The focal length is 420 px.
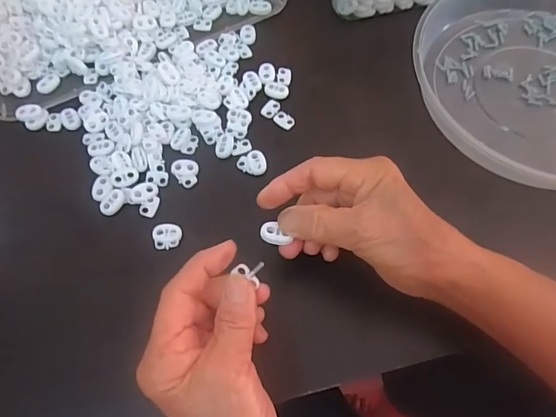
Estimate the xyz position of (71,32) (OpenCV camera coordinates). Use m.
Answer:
(-0.189, -0.162, 0.392)

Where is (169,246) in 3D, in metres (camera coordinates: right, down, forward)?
(-0.084, 0.029, 0.329)

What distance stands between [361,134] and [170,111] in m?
0.172

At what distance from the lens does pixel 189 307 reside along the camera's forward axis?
0.235 m

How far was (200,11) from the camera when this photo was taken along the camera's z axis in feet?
1.409

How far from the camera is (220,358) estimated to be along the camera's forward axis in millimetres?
223

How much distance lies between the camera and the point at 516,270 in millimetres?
244

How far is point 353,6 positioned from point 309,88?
10.0 cm

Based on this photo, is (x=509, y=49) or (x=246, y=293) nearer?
(x=246, y=293)

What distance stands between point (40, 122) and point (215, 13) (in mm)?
198

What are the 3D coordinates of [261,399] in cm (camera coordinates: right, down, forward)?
(-0.9, 10.2, 22.5)

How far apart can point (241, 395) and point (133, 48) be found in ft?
1.083

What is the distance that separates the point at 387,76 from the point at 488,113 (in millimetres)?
98

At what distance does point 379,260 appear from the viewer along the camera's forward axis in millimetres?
250

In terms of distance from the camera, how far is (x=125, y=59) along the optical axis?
1.297 ft

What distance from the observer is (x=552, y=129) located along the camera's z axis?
1.212 ft

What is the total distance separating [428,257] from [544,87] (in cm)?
26.0

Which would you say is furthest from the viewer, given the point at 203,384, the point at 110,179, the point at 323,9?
the point at 323,9

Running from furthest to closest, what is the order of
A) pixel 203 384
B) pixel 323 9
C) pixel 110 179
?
pixel 323 9, pixel 110 179, pixel 203 384

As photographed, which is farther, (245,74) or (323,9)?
(323,9)

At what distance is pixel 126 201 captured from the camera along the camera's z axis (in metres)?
0.345

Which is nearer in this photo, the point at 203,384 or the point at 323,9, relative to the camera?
the point at 203,384

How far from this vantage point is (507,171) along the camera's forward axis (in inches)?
12.75
